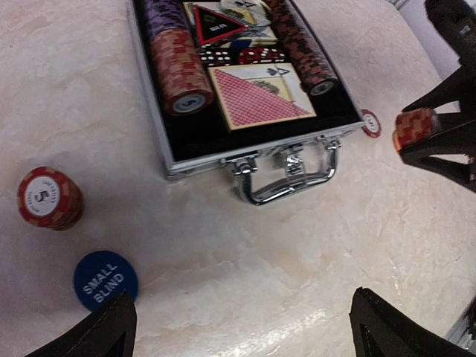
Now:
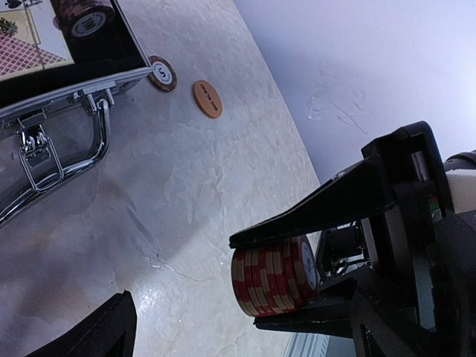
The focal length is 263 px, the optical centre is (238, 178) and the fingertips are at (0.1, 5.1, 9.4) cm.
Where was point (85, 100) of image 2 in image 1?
[324, 141]
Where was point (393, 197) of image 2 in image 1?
out of view
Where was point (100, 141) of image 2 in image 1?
[330, 168]
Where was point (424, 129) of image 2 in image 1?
out of view
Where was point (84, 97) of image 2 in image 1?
[324, 140]
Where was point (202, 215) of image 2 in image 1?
[387, 233]
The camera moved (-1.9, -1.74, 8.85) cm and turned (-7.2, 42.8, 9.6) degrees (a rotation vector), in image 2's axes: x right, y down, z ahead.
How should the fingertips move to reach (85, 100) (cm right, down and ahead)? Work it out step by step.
In image 1: (324, 141)
Lens distortion: too large to triangulate
Estimated depth ≈ 12.5 cm
Right of the camera ≈ -8.6 cm
Down from the camera ≈ -4.4 cm
From the fingertips = (right, down, depth) - fingertips = (-8.6, -4.4, 12.5) - (0.1, 5.1, 9.4) = (-8.7, -9.5, 3.1) cm
Would closing now pinch that exact spot? no
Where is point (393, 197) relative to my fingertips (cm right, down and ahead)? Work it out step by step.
In image 1: out of view, so can't triangulate
Estimated depth ≈ 9.0 cm
Right of the camera ≈ 6.0 cm
Down from the camera ≈ 0.7 cm
From the fingertips = (right, down, depth) - fingertips = (6.0, 0.7, 9.0) - (0.1, 5.1, 9.4) = (5.9, -4.4, -0.4) cm
Would closing now pinch that exact spot? no
